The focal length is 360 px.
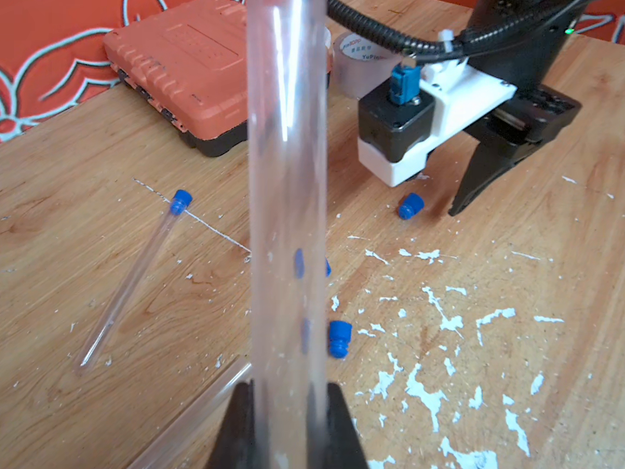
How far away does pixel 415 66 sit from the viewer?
189 mm

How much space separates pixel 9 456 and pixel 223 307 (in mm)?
153

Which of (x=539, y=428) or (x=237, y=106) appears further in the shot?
(x=237, y=106)

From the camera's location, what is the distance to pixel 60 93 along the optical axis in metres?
0.472

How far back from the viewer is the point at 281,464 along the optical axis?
6.9 centimetres

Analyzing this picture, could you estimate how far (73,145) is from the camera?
16.25 inches

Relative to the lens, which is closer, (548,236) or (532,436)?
(532,436)

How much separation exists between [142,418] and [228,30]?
0.415 metres

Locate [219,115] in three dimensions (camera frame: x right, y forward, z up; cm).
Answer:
(-9.4, 35.4, 11.4)

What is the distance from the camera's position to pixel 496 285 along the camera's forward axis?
28.9 centimetres

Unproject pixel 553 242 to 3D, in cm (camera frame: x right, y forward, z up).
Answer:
(19.8, 31.0, -0.5)

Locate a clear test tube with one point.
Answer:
(286,166)

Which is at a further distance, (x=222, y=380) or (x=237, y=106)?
(x=237, y=106)

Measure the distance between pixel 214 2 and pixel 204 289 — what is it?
422mm

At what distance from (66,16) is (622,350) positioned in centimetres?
64.5

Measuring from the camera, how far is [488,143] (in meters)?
0.254

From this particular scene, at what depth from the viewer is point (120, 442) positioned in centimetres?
23.6

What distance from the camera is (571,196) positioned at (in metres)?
0.337

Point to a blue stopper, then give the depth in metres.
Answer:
(180, 202), 0.339 metres
